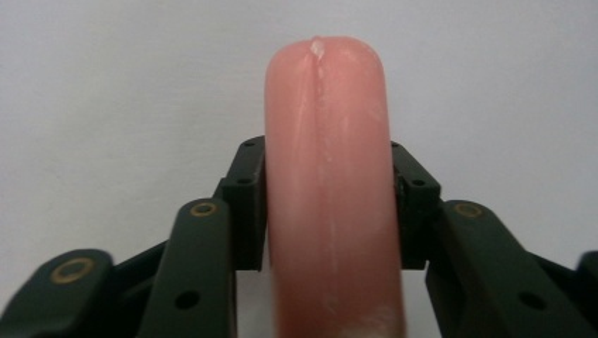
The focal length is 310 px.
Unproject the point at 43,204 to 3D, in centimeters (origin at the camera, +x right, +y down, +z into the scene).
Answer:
(-9.5, 1.4, 11.3)

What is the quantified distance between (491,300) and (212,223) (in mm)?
57

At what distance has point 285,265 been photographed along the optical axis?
0.08m

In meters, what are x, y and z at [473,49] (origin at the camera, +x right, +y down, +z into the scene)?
(0.075, -0.051, 0.130)

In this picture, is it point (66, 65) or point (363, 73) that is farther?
point (66, 65)

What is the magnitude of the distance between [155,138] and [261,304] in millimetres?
75

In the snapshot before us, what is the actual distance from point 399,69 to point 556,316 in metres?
0.10

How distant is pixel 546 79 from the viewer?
130mm

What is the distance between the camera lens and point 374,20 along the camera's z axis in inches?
5.08

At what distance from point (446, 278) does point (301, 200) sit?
3.9 cm

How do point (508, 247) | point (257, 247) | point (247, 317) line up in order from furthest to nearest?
1. point (247, 317)
2. point (257, 247)
3. point (508, 247)

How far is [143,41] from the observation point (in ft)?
0.41

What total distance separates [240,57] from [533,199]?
0.439 ft

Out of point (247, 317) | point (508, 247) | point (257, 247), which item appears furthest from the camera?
point (247, 317)

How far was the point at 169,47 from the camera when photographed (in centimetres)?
12.4

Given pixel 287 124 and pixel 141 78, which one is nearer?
pixel 287 124

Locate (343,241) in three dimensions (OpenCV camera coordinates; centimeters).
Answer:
(1.1, 1.8, 7.4)

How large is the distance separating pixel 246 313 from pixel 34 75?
0.12 meters

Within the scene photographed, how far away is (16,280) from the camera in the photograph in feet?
0.36

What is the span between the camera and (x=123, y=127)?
0.389ft

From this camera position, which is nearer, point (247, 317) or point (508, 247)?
point (508, 247)

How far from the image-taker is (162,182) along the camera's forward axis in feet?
0.38

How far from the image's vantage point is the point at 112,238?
0.369 feet
